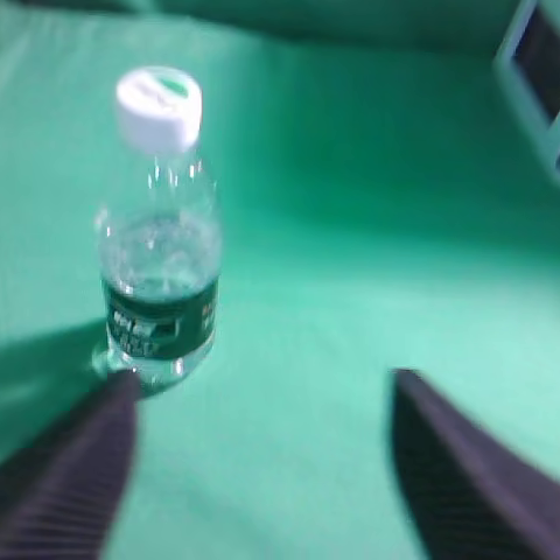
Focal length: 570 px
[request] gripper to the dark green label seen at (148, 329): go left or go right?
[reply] Left.
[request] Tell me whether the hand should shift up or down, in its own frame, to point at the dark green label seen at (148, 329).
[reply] Down.
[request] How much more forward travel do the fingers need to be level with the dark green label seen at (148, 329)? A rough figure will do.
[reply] Approx. 15 cm.
